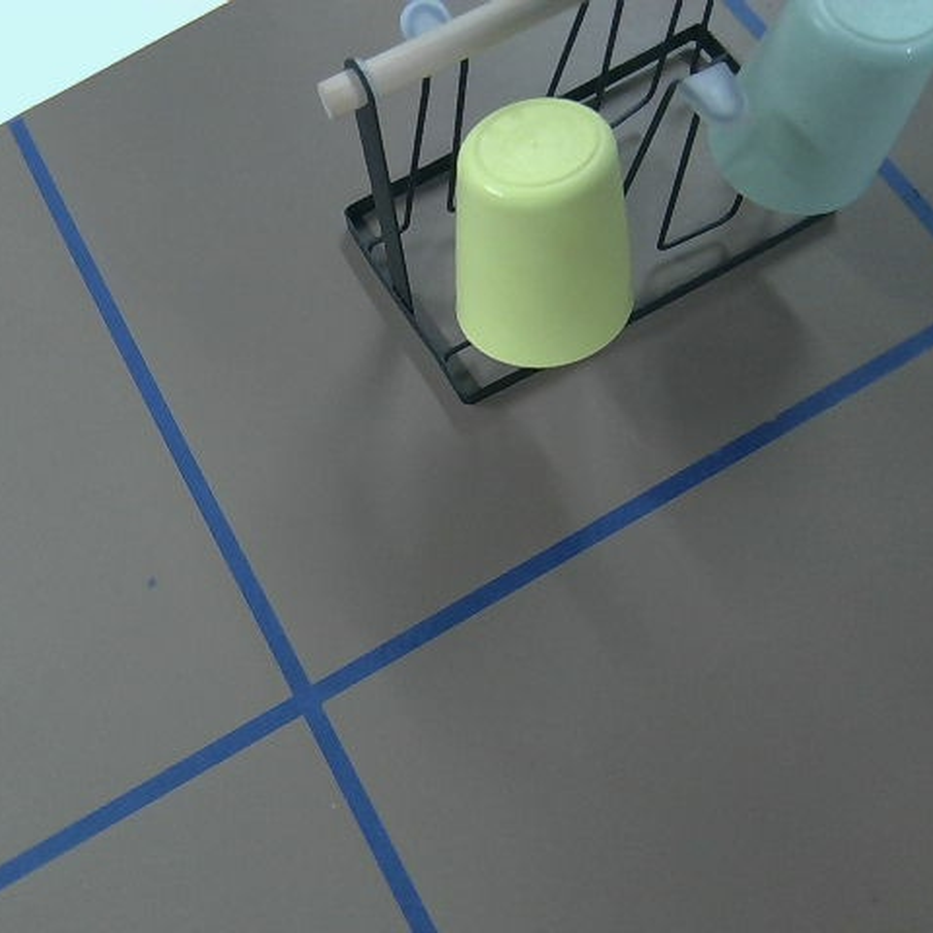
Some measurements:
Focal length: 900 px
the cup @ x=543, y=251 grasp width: 6 centimetres.
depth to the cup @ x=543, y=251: 34 centimetres.
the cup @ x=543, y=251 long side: 11 centimetres.
